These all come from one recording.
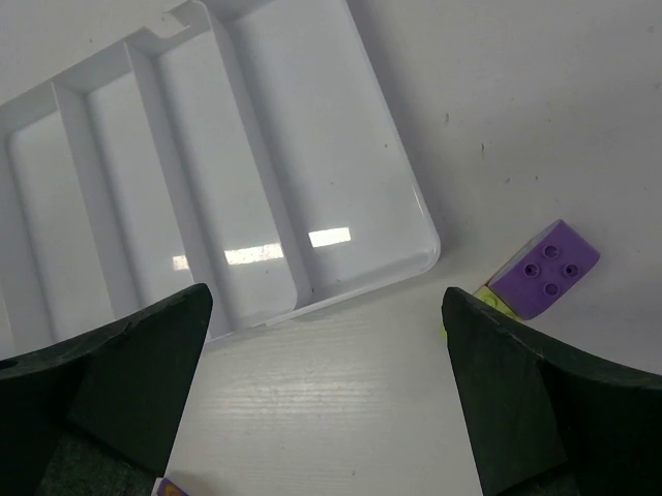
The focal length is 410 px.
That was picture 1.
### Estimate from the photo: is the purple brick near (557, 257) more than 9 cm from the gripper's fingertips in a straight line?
yep

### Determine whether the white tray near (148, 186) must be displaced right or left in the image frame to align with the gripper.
right

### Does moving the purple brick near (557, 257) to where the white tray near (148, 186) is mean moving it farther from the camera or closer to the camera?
farther

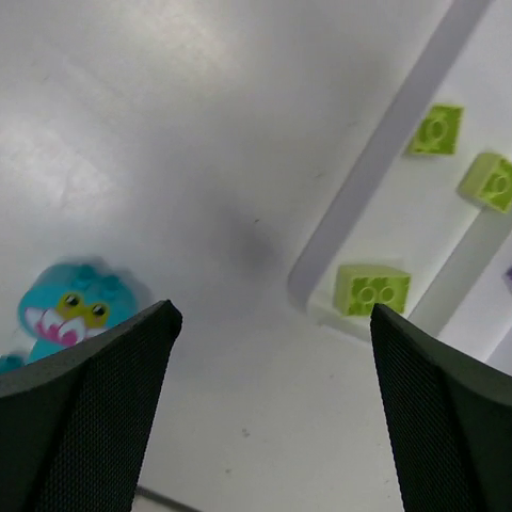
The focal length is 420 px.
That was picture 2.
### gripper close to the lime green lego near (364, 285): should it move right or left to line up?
right

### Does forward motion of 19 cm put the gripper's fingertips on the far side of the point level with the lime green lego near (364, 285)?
yep

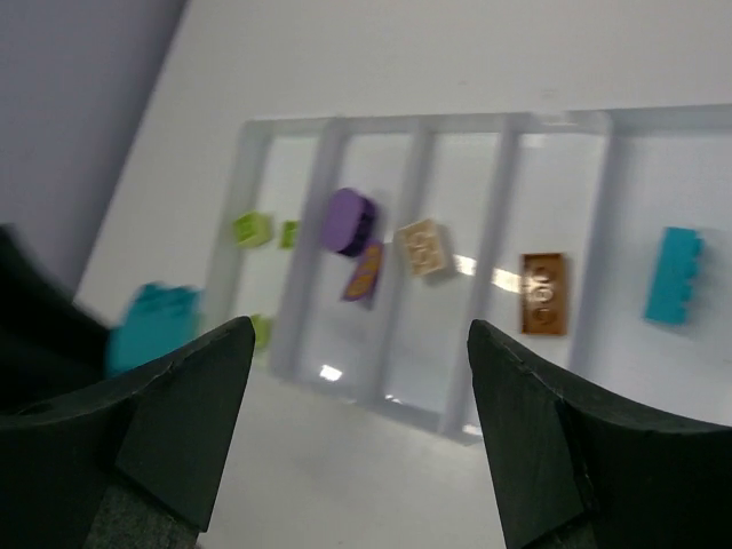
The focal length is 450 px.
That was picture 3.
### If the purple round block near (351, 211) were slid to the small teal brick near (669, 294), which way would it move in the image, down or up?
down

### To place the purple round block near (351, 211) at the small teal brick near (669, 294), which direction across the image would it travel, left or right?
right

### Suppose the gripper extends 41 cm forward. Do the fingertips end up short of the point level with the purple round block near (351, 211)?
nope

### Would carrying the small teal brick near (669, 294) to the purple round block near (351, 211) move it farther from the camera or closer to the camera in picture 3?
farther

